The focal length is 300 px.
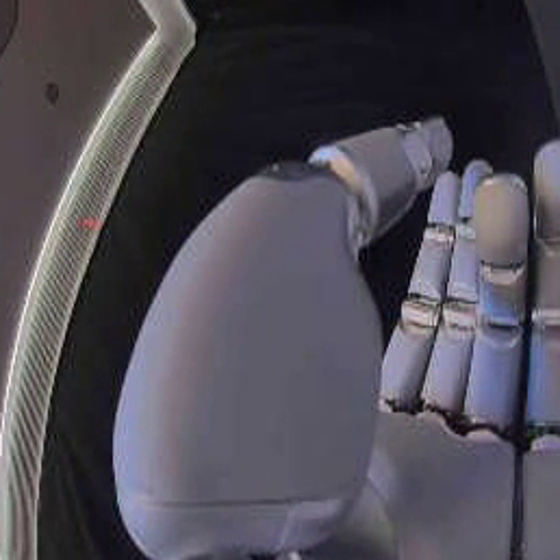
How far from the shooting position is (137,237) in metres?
1.055

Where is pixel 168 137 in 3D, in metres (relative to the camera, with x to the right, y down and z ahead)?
(-0.486, -0.455, 1.169)

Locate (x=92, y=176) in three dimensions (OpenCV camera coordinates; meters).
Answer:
(-0.848, -0.330, 1.180)

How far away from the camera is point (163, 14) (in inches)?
50.59

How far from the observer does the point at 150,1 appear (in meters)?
1.233

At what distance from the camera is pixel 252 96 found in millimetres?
967

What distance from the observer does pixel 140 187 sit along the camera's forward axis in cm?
115.8

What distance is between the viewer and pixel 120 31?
3.940 ft

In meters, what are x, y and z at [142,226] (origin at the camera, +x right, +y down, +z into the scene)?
(-0.516, -0.144, 1.060)

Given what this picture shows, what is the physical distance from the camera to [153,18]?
4.154ft

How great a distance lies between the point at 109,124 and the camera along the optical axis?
1.211 meters

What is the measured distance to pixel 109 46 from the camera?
1186 mm
